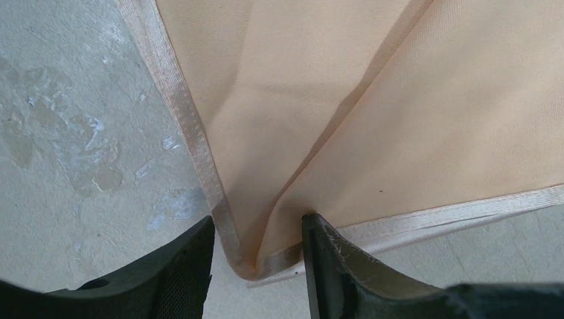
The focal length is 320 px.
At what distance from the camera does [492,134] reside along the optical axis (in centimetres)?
14.0

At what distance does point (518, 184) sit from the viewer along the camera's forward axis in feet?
0.498

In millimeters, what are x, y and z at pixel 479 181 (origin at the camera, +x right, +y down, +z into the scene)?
(93, 10, 150)

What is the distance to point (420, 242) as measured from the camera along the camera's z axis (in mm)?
166

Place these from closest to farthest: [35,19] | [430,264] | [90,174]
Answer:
1. [35,19]
2. [90,174]
3. [430,264]

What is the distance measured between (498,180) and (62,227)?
0.691ft

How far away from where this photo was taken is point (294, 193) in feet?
0.475

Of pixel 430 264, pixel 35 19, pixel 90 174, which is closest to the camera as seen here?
pixel 35 19

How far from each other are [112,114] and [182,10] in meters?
0.052

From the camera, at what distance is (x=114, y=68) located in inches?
4.95

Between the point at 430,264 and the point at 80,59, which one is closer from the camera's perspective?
the point at 80,59

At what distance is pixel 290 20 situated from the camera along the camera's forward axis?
0.122 metres

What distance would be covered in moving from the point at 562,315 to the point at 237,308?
0.560 ft

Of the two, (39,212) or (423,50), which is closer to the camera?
(423,50)

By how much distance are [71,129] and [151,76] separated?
0.141 feet

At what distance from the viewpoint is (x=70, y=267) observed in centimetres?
16.2

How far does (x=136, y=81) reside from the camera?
0.128m

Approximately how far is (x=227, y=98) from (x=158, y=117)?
31mm

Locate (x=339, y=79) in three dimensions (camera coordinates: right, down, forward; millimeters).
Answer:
(23, -32, 130)

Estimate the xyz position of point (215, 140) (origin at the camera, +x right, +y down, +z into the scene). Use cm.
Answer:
(-2.9, -0.8, 13.7)

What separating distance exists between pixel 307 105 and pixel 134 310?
3.80 inches

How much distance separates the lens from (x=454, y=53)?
0.411 ft
